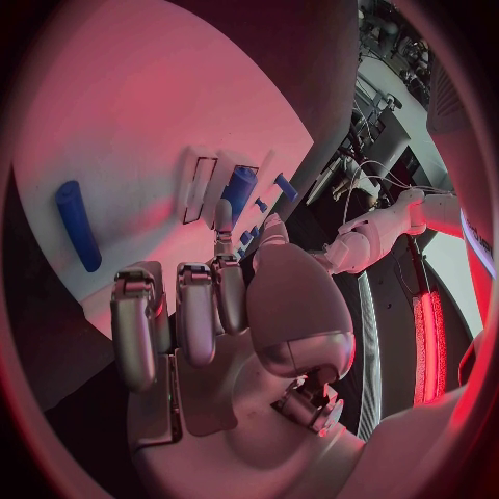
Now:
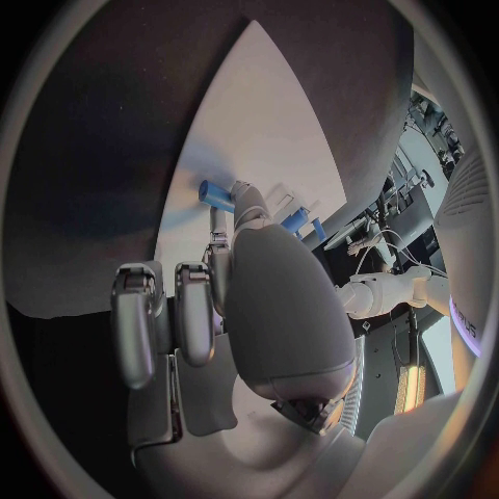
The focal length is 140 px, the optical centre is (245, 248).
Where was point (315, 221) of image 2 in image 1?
[279, 180]
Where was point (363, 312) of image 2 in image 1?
[362, 263]
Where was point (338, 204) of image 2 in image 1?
[304, 149]
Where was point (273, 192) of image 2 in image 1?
[185, 167]
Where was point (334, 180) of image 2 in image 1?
[285, 114]
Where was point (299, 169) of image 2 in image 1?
[212, 112]
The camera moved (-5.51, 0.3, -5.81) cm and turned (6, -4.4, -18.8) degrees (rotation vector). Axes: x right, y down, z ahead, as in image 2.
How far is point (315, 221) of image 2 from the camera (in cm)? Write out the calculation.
Match in image 1: (279, 180)
Lens distortion: too large to triangulate
Depth: about 27.8 cm
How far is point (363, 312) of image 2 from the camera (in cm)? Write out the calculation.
Match in image 1: (362, 263)
Lens distortion: too large to triangulate
Depth: about 30.3 cm
